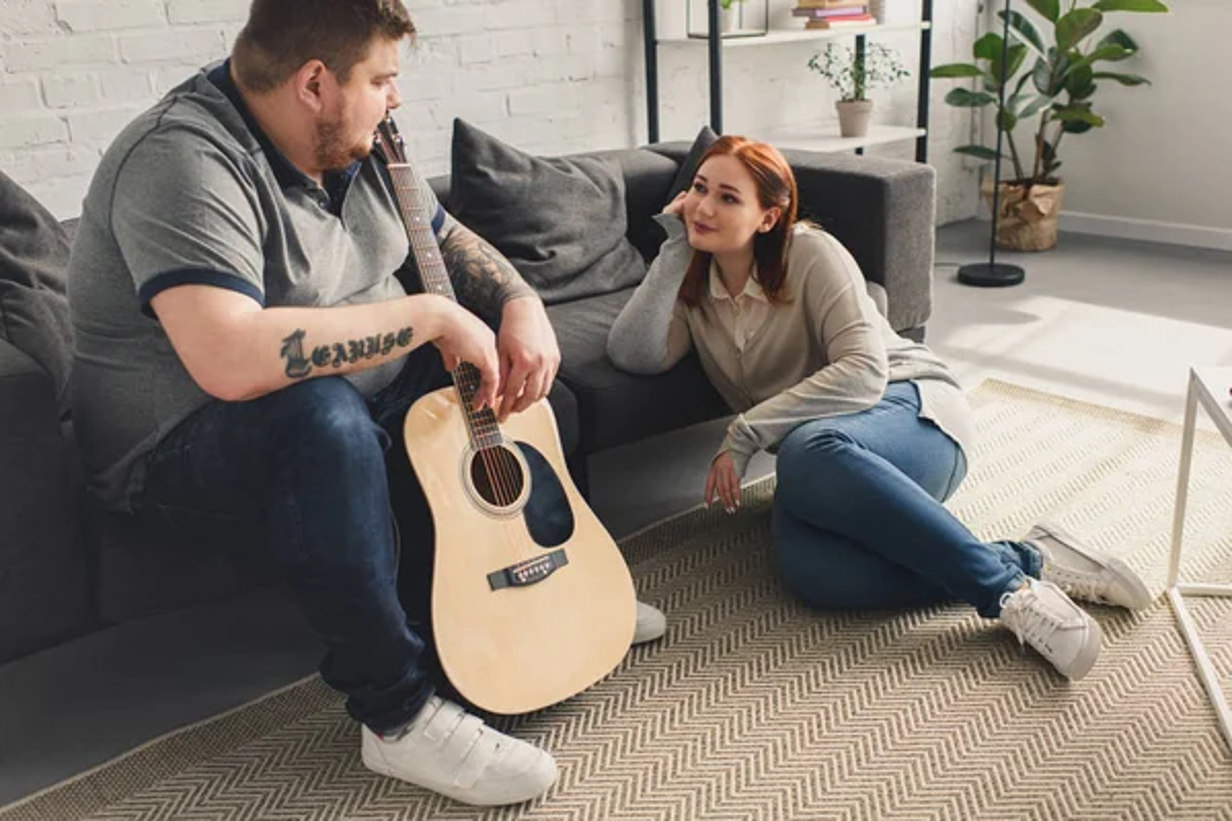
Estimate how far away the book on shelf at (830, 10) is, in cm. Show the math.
Opposite edges: (793, 9), (868, 9)
Real span ≈ 22.7 cm
Span in pixels = 868 − 793 = 75 px
Focal length ≈ 1200 px
Distance = focal length × real span ÷ span in pixels = 1200 × 22.7 ÷ 75 = 363.2 cm
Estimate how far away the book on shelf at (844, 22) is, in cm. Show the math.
Opposite edges: (805, 24), (873, 18)
Real span ≈ 20.7 cm
Span in pixels = √((873 − 805)² + (24 − 18)²) = 68 px
Distance = focal length × real span ÷ span in pixels = 1200 × 20.7 ÷ 68 = 365.3 cm
